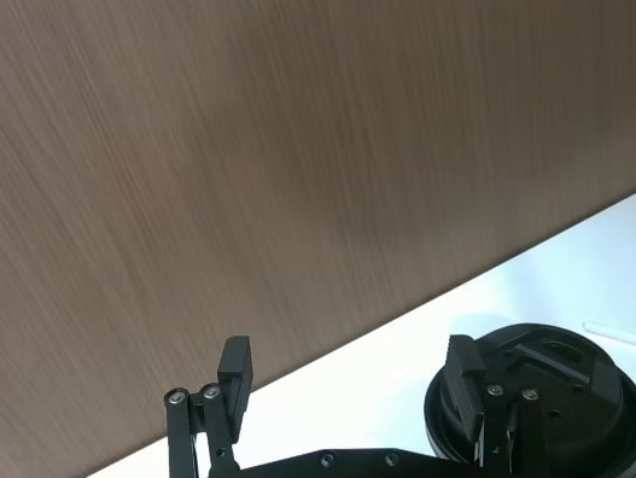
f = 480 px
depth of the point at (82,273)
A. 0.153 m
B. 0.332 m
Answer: B
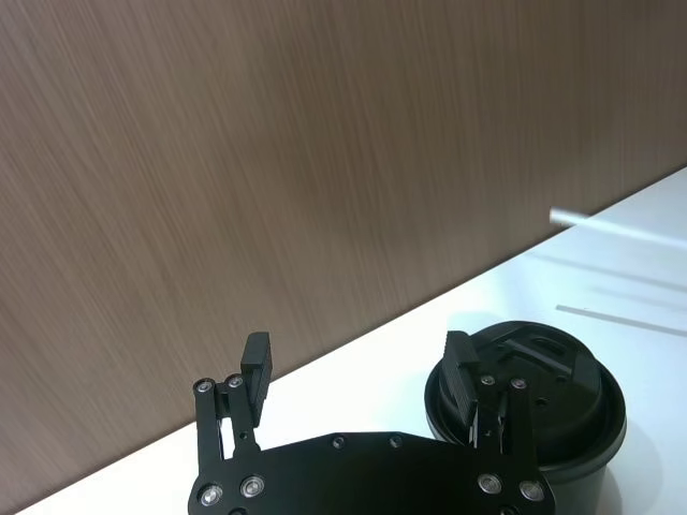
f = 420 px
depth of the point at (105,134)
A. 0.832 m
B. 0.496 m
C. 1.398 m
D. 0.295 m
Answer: D
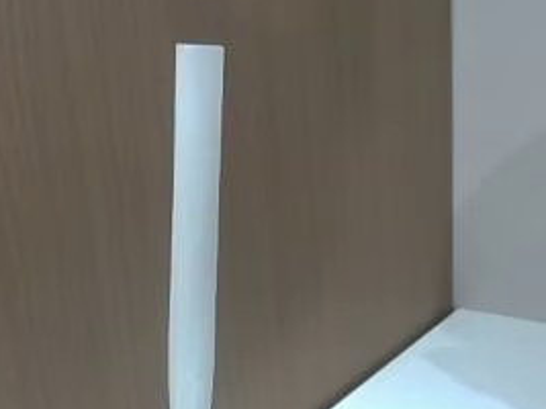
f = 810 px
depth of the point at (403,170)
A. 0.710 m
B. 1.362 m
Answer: A
